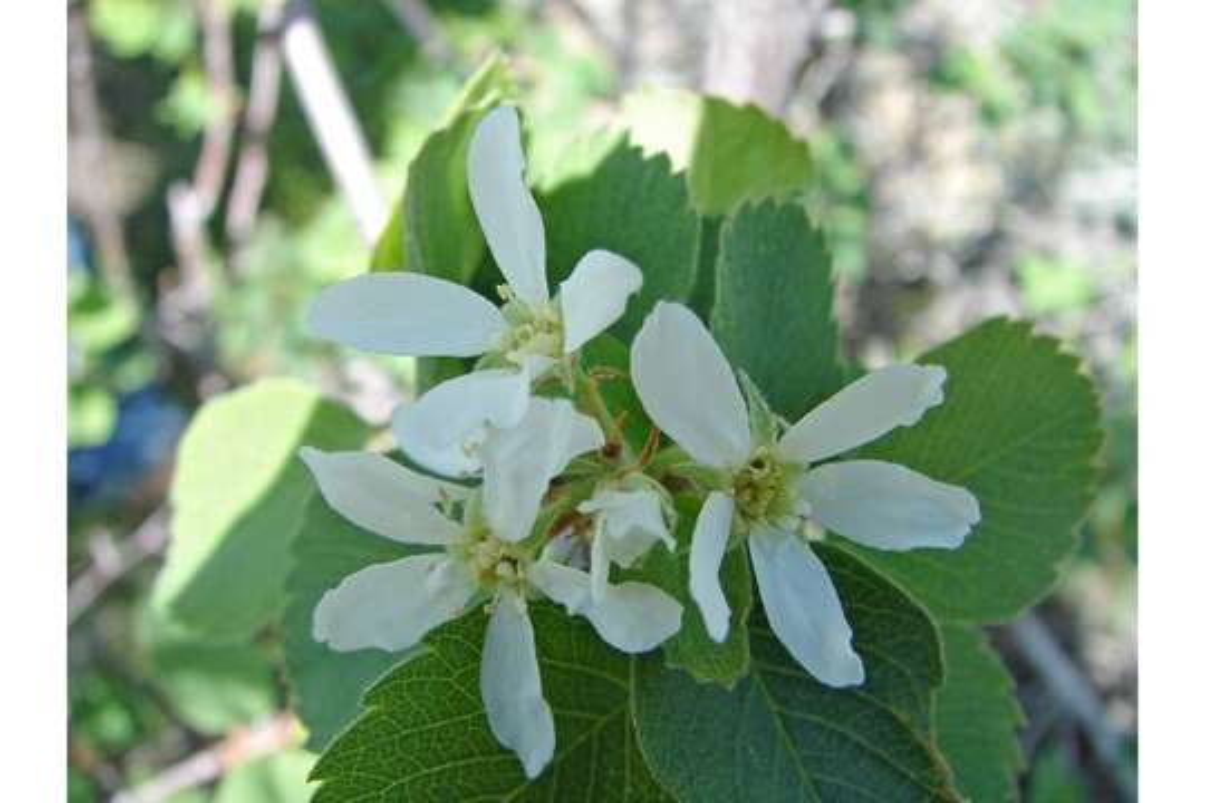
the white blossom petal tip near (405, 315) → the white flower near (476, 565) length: 1.8 cm
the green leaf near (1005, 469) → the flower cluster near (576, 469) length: 4.6 cm
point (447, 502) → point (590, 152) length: 4.1 cm
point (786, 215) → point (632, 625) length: 4.2 cm
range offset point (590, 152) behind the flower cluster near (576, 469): 3.1 cm
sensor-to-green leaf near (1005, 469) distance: 17.2 cm
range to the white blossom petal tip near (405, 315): 14.6 cm
